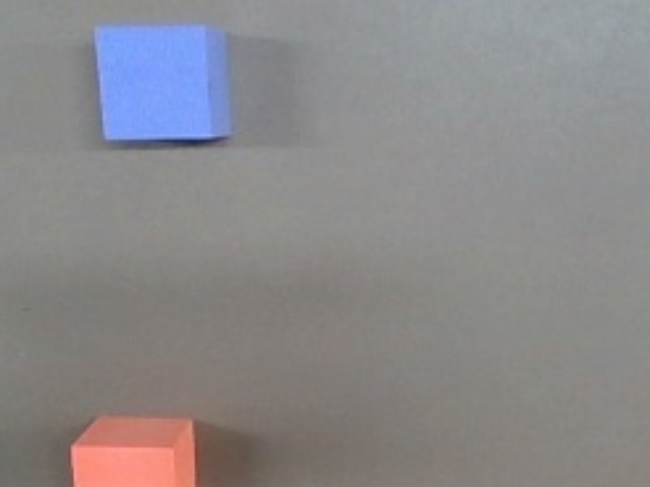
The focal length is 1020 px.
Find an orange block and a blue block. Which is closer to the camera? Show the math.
Orange block: at (135, 464), depth ≈ 61.6 cm
Blue block: at (164, 90), depth ≈ 55.7 cm
Comparison: 55.7 < 61.6
Closer to the camera: blue block
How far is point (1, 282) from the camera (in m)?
0.645
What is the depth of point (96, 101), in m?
0.615
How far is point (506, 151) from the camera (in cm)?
62.7
